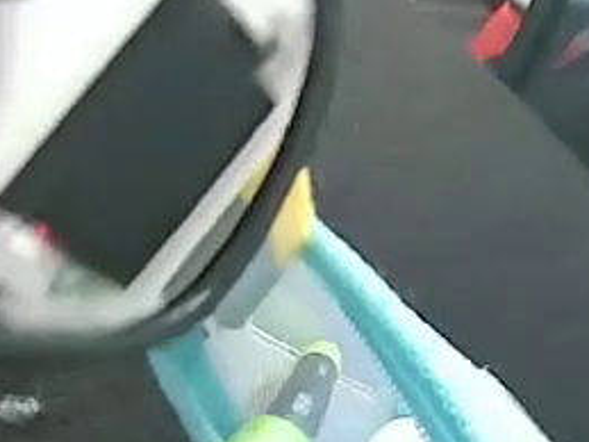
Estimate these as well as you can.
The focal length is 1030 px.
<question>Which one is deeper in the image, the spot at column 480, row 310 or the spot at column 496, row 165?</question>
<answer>spot at column 496, row 165</answer>
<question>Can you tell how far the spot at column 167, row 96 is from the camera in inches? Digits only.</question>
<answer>5.8</answer>
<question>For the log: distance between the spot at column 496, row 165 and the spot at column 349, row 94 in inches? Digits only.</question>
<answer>3.1</answer>
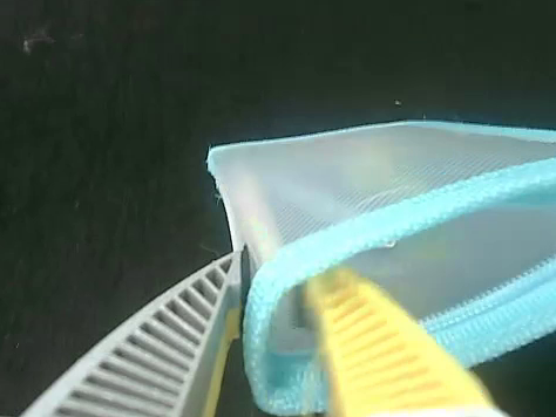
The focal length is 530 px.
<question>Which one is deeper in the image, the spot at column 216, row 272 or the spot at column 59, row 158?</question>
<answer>spot at column 59, row 158</answer>
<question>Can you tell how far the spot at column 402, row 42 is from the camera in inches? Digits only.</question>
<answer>13.6</answer>
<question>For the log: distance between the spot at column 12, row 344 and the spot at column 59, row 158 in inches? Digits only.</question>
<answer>4.1</answer>
